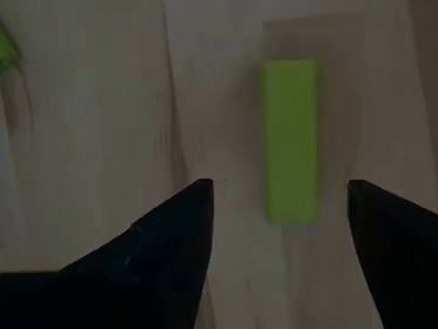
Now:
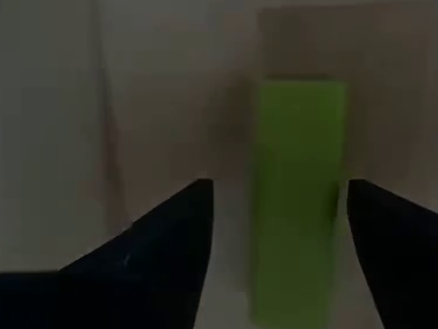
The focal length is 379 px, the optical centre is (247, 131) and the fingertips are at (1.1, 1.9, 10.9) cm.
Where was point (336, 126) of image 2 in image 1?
[310, 91]
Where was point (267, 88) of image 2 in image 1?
[269, 68]
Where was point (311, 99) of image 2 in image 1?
[294, 74]
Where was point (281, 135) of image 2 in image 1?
[277, 99]
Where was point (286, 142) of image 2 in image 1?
[280, 104]
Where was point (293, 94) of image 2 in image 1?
[283, 72]
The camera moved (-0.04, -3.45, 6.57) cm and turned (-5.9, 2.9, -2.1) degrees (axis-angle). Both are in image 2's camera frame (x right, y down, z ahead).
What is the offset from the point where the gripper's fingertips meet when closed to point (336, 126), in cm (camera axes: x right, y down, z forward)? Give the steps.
Match in image 1: (310, 91)
Lens distortion: small
With the camera's turn undone = (310, 91) rotated by (5.9, -2.9, 2.1) degrees = (293, 53)
Shift in y = 53 - 126 = -73 px
Pixels from centre = 53 - 131 = -78 px
Depth = (focal length * move down - pixels from centre * move ahead) / shift = (379 * (-3.45) - (-78) * 6.57) / (-73) = (-1307.55 - (-512.46)) / (-73) = -795.09 / (-73) = 10.9 cm
Right of the camera = (x - centre x) * depth / focal length = (336 - 247) * 10.9 / 379 = 2.6 cm
Down from the camera = (y - centre y) * depth / focal length = (126 - 131) * 10.9 / 379 = -0.1 cm
From the fingertips = (right, down, depth) - fingertips = (2.6, -0.1, 10.9) - (1.1, 1.9, 10.9) = (1.5, -2.0, 0.0) cm
If I closed now, would that point be between the fingertips? no
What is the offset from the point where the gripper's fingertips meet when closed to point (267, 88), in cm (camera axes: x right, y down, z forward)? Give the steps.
Match in image 1: (269, 68)
Lens distortion: small
With the camera's turn undone = (269, 68) rotated by (5.9, -2.9, 2.1) degrees = (253, 28)
Shift in y = 28 - 88 = -60 px
Pixels from centre = 28 - 131 = -103 px
Depth = (focal length * move down - pixels from centre * move ahead) / shift = (379 * (-3.45) - (-103) * 6.57) / (-60) = (-1307.55 - (-676.71)) / (-60) = -630.84 / (-60) = 10.5 cm
Right of the camera = (x - centre x) * depth / focal length = (267 - 247) * 10.5 / 379 = 0.6 cm
Down from the camera = (y - centre y) * depth / focal length = (88 - 131) * 10.5 / 379 = -1.2 cm
From the fingertips = (right, down, depth) - fingertips = (0.6, -1.2, 10.5) - (1.1, 1.9, 10.9) = (-0.5, -3.1, -0.4) cm
If I closed now, would that point be between the fingertips? no
